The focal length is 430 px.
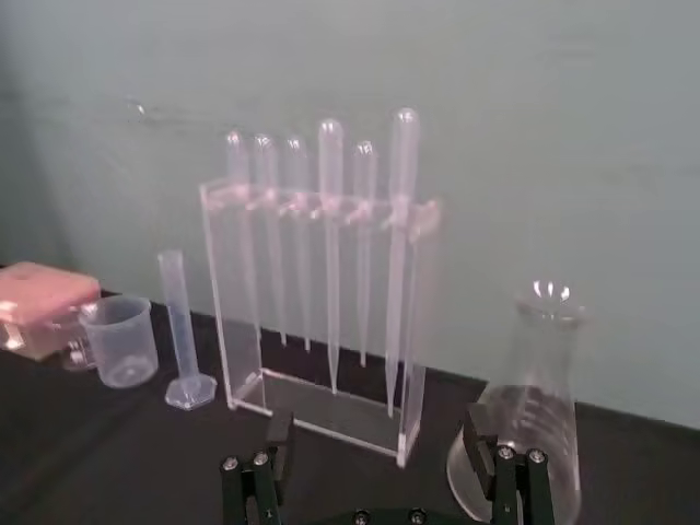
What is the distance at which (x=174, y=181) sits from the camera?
30.89 inches

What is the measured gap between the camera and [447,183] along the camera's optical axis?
59.5 centimetres

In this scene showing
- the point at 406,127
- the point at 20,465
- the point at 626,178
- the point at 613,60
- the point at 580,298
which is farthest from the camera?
the point at 580,298

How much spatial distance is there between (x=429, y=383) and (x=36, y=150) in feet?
3.14

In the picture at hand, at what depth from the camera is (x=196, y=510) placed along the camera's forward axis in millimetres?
280

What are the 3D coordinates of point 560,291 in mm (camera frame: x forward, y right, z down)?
(243, 117, 13)

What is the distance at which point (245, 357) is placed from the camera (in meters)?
0.37

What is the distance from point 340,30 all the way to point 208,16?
216 mm

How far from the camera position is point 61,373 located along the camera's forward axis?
0.40m

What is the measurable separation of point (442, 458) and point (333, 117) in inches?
18.98

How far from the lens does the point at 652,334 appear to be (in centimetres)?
56.4

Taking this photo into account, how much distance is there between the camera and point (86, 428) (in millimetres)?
343

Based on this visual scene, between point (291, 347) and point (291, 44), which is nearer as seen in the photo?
point (291, 347)

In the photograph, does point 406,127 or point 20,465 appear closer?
point 406,127

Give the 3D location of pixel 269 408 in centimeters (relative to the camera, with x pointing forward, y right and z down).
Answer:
(35.8, -7.1, 11.6)

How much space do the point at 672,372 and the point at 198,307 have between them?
821 mm

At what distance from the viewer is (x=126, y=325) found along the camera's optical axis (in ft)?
1.17
